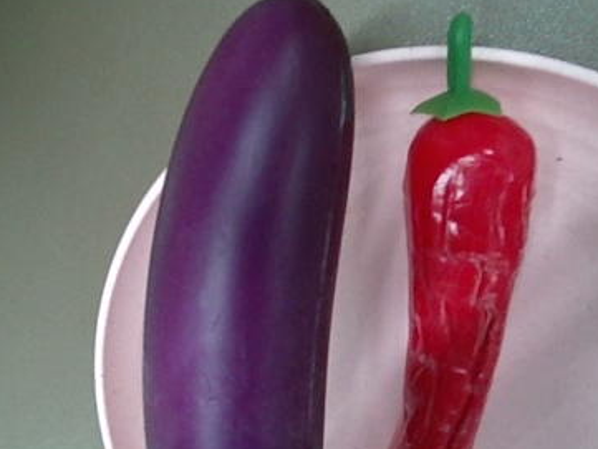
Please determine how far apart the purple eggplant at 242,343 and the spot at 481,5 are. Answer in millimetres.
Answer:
116 mm.
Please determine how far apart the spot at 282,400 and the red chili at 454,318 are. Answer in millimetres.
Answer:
62 mm.
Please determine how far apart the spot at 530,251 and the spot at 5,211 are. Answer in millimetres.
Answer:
180 mm.
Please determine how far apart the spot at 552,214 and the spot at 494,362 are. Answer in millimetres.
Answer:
42 mm.
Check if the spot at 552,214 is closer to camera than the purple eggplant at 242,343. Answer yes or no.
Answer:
No.
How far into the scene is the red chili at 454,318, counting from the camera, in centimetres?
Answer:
16.0 cm.
